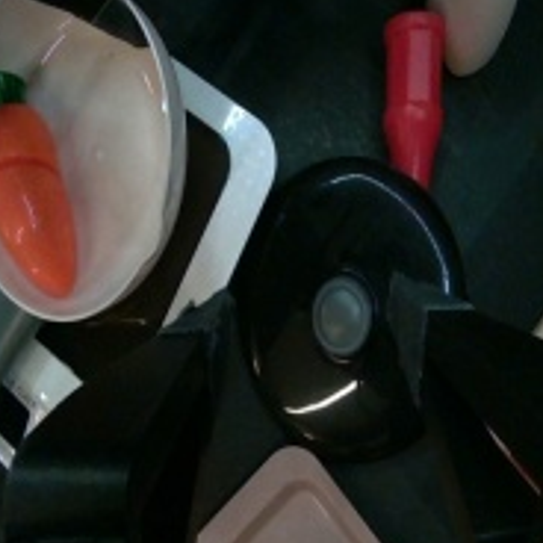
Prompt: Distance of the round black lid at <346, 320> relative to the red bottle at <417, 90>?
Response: 9.4 cm

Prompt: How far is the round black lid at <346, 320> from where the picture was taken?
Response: 21.3 cm

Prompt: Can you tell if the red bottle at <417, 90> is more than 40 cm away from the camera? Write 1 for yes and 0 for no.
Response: 0

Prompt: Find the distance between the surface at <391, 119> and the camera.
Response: 23.5 cm

